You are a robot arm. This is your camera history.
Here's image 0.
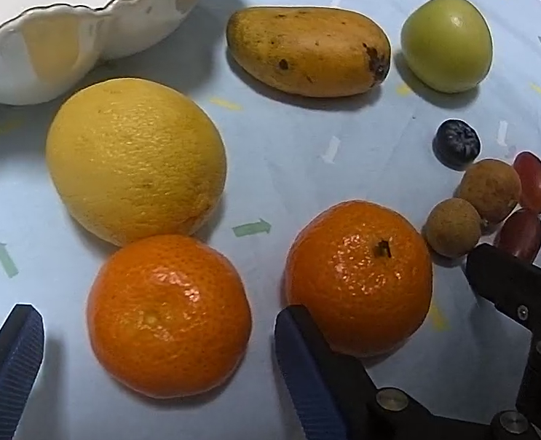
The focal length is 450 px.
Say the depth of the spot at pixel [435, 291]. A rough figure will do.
155 millimetres
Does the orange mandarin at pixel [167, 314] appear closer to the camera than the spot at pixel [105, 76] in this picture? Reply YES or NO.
YES
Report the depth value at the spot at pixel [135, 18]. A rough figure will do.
140 millimetres
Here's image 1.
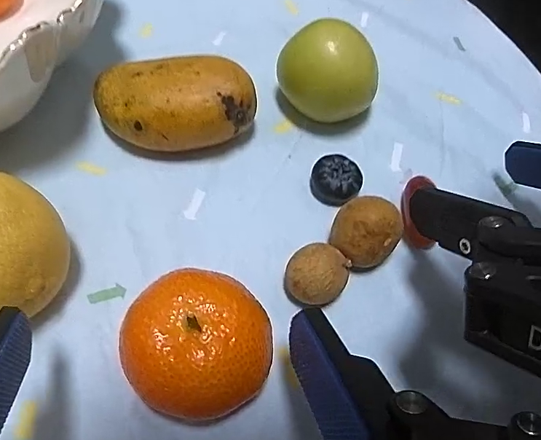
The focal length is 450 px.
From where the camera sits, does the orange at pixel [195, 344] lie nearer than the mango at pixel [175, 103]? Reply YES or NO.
YES
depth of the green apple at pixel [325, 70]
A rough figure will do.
184 millimetres
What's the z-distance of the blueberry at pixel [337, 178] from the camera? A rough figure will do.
182 millimetres
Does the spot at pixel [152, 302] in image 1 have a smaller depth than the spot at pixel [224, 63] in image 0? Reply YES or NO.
YES
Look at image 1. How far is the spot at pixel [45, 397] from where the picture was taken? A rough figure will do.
131 millimetres
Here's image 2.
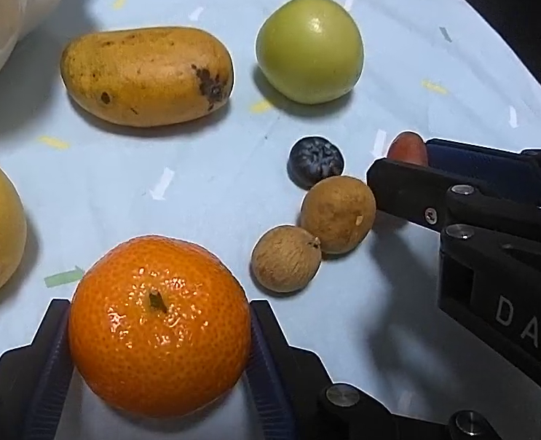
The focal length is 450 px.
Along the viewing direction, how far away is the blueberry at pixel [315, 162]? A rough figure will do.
171 millimetres
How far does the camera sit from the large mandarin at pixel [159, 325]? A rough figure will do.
92 millimetres
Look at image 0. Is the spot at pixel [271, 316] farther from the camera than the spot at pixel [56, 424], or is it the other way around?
The spot at pixel [271, 316]
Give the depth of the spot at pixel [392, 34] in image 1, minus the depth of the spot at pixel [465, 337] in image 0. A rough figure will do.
109 millimetres
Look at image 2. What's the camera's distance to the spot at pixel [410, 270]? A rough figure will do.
164 millimetres
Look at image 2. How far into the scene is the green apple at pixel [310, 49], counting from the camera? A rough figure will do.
171 millimetres
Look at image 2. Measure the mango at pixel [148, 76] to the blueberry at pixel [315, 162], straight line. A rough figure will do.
71 millimetres
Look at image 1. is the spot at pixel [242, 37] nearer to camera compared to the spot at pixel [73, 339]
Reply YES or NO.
NO
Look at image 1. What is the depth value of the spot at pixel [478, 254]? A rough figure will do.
120 millimetres
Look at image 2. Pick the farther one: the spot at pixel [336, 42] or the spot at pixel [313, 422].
The spot at pixel [336, 42]
